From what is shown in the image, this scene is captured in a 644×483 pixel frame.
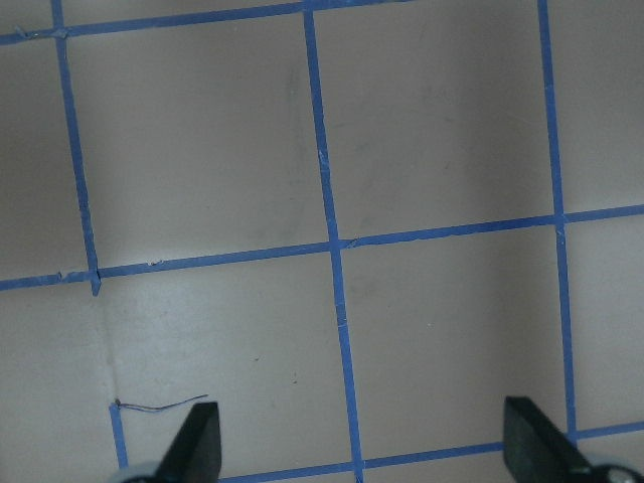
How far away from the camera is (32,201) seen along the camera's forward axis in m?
0.467

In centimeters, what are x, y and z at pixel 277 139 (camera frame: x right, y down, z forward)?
(-4.7, -10.3, 47.2)

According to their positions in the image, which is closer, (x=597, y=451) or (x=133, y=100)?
(x=133, y=100)

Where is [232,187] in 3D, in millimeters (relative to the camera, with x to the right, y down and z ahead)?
(-92, -55, 474)

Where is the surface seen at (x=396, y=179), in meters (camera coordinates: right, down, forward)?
(0.075, -0.064, 0.481)

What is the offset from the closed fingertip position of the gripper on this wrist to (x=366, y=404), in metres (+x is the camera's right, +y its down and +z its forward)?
(0.034, 0.116, 0.340)

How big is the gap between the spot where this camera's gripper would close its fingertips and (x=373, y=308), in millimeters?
334

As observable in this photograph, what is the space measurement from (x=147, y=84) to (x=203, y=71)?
5.7 centimetres

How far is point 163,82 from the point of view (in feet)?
1.517

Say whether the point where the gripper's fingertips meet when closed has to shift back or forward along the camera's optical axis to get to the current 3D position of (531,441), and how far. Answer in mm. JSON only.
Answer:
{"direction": "back", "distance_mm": 35}

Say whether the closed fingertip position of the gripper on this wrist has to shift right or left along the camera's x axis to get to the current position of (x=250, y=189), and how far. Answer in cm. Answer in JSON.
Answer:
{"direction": "left", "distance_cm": 8.7}

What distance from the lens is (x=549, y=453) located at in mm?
115

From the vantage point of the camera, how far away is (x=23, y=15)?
1.480 ft

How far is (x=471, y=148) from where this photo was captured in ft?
1.577

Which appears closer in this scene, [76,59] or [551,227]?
[76,59]

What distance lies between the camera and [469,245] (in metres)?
0.490

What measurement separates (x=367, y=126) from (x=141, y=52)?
0.235 metres

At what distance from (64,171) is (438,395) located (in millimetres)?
450

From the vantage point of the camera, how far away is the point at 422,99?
474mm

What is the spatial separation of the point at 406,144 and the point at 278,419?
1.042 ft

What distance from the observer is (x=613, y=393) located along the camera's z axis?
1.677 feet

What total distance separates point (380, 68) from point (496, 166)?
6.11 inches

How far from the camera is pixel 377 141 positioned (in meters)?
0.476

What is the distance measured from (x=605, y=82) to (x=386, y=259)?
0.950 feet
